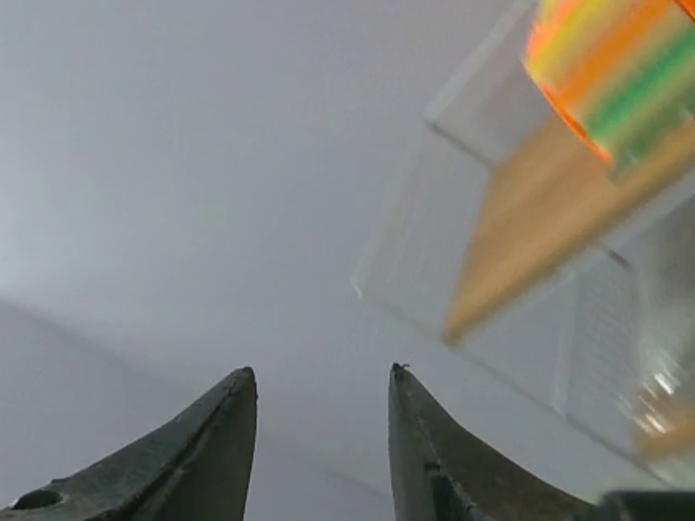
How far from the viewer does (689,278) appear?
385 millimetres

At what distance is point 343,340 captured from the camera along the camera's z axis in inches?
31.56

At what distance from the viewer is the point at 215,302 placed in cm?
82.0

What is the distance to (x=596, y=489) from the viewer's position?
799 millimetres

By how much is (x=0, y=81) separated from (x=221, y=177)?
244 mm

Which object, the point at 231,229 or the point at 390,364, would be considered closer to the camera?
the point at 231,229

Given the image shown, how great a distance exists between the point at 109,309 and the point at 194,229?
26.1 centimetres

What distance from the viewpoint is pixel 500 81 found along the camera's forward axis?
49.0cm

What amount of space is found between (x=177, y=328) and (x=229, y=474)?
0.81 meters

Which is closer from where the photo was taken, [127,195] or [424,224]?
[424,224]

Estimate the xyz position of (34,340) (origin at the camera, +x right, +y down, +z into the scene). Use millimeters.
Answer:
(-467, 119, 939)

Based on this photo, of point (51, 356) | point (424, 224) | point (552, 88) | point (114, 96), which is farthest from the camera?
point (51, 356)

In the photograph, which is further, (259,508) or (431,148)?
(259,508)

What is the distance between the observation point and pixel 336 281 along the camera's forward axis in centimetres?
72.8

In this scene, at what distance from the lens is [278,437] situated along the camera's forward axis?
103.3cm

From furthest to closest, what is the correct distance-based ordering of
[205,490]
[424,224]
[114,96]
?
[114,96], [424,224], [205,490]

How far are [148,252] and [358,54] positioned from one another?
393 mm

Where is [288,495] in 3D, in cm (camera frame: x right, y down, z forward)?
(-9.7, 38.5, 101.7)

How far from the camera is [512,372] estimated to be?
0.75m

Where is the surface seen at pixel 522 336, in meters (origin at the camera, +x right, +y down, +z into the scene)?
(0.192, 0.085, 0.701)

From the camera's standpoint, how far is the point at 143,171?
2.277ft

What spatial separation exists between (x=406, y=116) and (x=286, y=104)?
4.35 inches

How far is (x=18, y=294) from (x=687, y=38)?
94.8 cm
